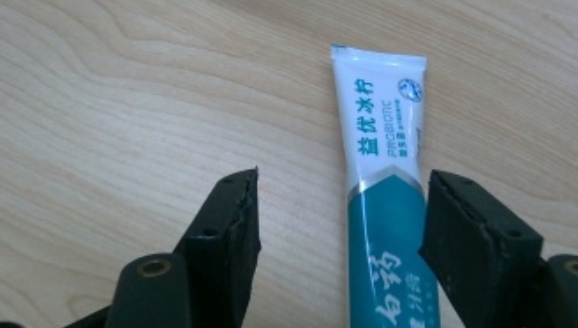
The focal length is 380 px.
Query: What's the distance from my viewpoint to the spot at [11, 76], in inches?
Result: 7.8 in
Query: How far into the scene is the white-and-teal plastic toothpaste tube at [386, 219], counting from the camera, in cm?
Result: 14.1 cm
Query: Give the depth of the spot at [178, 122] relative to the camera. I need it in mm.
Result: 184 mm
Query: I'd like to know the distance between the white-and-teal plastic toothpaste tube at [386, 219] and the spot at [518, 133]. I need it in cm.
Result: 8.6 cm
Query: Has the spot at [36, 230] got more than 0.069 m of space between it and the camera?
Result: yes
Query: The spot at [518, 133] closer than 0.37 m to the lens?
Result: yes
